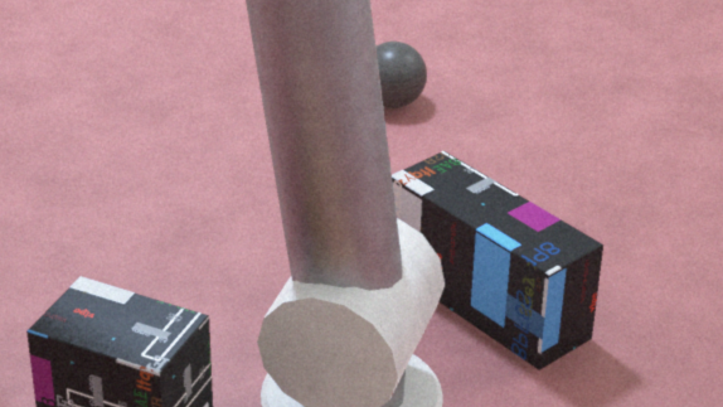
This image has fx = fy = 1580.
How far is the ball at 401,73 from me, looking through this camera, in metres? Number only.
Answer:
1.51
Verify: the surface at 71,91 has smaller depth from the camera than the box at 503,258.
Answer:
no
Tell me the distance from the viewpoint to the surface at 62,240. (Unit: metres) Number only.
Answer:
1.35
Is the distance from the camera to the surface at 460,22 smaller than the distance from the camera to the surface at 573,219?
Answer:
no
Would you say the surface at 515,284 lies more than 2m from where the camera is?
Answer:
no
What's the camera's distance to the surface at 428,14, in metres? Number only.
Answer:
1.72
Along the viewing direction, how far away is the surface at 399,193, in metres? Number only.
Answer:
1.28
